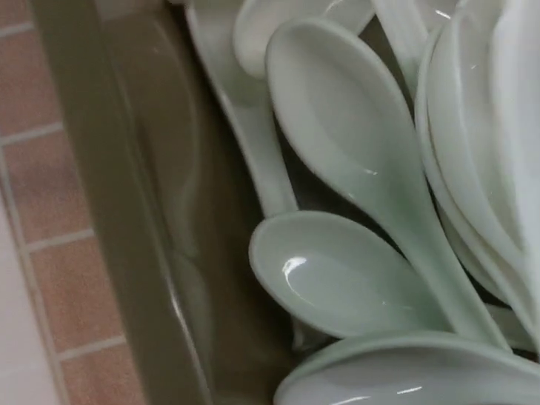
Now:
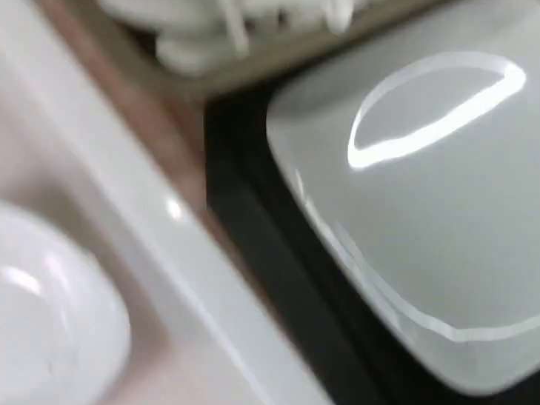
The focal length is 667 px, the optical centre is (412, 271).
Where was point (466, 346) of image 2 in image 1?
out of view
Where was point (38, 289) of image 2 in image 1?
out of view
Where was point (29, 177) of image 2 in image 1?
out of view
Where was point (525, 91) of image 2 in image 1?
out of view
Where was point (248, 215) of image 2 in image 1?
out of view
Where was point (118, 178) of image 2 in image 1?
out of view
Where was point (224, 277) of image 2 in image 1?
out of view
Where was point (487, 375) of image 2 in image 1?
out of view
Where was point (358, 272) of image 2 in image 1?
out of view
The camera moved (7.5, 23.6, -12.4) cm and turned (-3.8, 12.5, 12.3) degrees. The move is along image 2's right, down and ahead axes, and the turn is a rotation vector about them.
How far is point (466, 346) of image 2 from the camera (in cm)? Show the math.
Same point in image 1: out of view, so can't triangulate
Depth by eye ≈ 39.0 cm
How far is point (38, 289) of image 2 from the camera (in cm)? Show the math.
Same point in image 1: out of view, so can't triangulate
Depth by eye ≈ 30.4 cm
